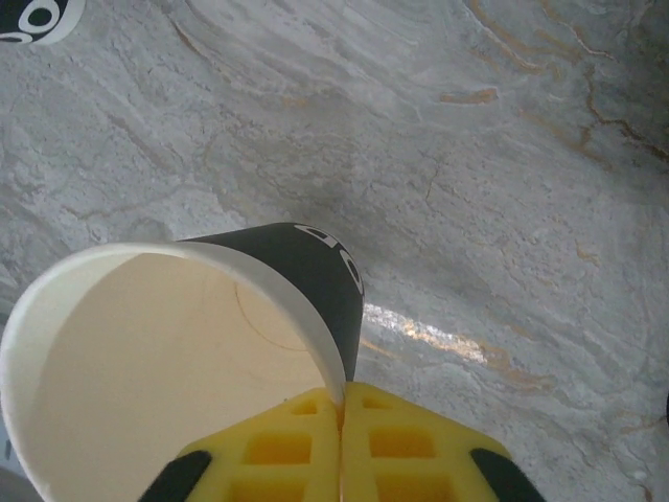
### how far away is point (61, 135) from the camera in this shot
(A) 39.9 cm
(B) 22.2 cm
(B) 22.2 cm

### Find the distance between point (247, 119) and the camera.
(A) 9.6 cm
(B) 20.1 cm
(B) 20.1 cm

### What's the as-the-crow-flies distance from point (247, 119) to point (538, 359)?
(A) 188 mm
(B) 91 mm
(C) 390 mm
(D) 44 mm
(A) 188 mm

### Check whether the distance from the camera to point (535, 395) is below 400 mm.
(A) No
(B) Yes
(B) Yes

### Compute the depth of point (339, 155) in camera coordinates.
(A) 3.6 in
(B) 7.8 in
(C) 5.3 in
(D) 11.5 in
(B) 7.8 in

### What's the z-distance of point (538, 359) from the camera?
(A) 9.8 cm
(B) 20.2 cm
(B) 20.2 cm

